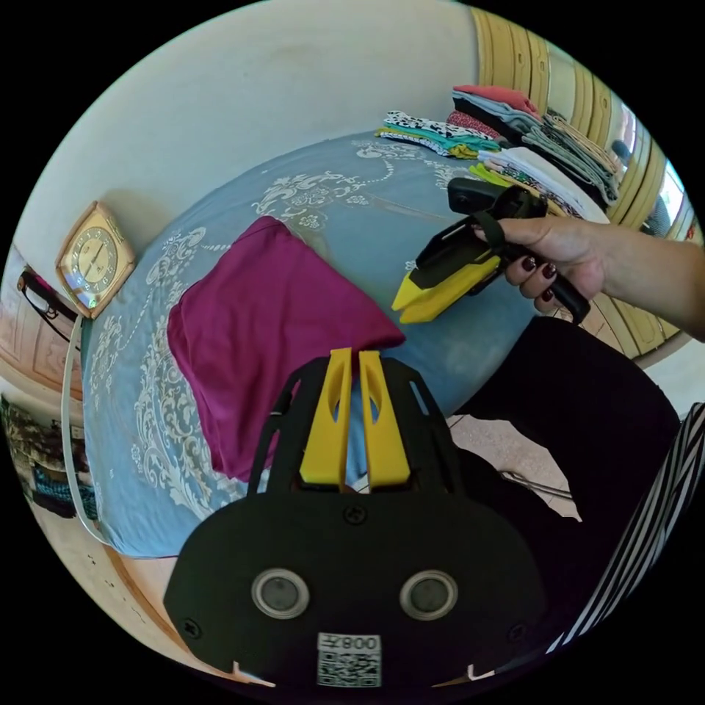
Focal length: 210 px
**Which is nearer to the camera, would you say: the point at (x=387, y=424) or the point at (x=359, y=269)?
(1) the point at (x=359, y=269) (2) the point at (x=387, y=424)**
(2) the point at (x=387, y=424)

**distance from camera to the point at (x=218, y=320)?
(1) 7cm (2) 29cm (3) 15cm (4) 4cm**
(2) 29cm

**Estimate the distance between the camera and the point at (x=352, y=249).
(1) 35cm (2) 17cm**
(1) 35cm

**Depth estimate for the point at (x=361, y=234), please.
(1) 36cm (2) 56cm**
(1) 36cm

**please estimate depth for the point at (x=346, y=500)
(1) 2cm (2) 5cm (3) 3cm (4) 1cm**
(2) 5cm

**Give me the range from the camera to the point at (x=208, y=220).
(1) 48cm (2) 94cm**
(1) 48cm

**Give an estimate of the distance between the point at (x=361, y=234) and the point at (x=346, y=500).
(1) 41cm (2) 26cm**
(1) 41cm

